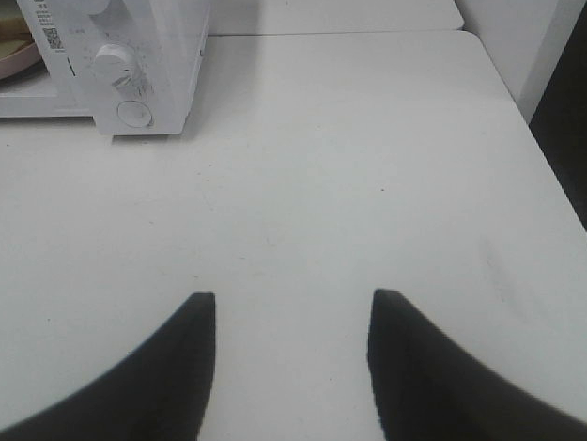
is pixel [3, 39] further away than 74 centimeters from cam No
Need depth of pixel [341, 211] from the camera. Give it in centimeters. 47.2
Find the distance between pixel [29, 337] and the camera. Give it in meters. 0.389
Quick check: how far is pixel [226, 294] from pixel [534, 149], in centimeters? 37.8
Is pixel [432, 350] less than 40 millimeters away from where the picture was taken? No
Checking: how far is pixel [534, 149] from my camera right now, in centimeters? 53.0
